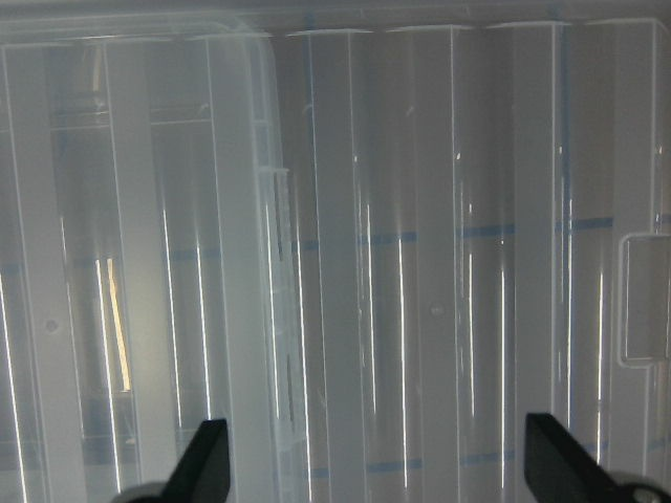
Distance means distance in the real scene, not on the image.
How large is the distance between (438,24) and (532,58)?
63 millimetres

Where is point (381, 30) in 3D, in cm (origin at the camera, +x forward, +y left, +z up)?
(30.0, -2.7, 13.6)

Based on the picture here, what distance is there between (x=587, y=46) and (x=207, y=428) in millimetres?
310

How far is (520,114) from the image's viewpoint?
0.310 m

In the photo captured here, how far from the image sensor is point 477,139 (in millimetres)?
311

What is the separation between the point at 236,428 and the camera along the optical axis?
1.060 ft

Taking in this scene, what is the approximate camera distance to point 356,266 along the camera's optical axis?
0.317 metres

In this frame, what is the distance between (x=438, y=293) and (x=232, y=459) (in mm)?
175

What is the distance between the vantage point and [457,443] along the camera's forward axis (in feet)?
1.089

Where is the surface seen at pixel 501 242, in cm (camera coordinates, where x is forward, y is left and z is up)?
(31.9, -10.7, 0.6)

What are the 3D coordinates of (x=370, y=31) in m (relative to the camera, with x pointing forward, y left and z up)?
(0.301, -0.020, 0.136)

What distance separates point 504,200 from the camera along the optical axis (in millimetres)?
316

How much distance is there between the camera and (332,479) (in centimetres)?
33.4

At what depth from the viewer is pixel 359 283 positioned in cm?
31.8

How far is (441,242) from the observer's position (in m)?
0.317
